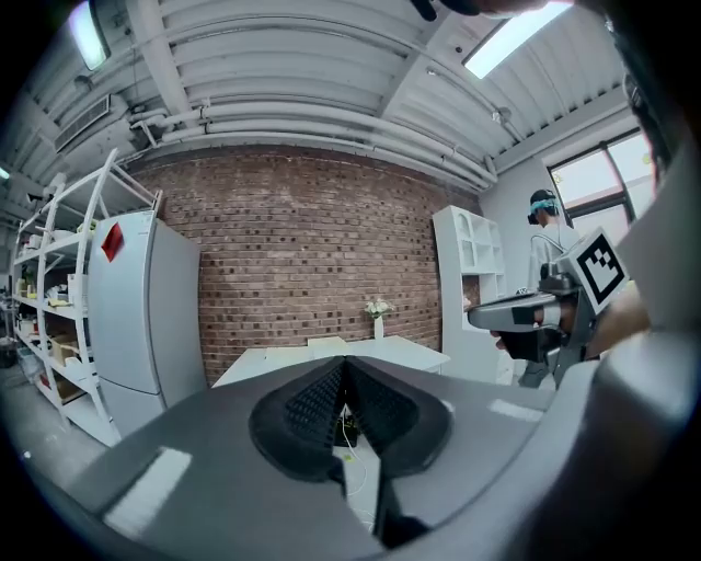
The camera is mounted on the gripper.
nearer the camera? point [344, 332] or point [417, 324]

point [344, 332]

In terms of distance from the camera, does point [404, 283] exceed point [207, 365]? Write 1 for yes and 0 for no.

1

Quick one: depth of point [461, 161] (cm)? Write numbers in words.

one hundred forty-six centimetres

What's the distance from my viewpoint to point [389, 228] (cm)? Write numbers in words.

one hundred fifty centimetres

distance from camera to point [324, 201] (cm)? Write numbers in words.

one hundred thirty-three centimetres

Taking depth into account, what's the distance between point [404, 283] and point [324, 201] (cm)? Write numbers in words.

one hundred three centimetres

